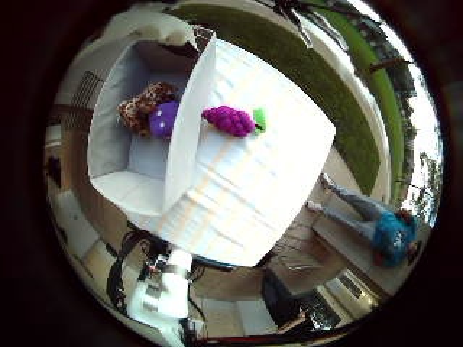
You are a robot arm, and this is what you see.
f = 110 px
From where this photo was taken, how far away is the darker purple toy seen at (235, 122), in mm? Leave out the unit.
235
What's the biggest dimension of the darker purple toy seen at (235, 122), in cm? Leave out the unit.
10.9
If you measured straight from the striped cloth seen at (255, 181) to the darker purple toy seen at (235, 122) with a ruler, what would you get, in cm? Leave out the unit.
17.9
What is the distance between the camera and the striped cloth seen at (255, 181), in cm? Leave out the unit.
31.9
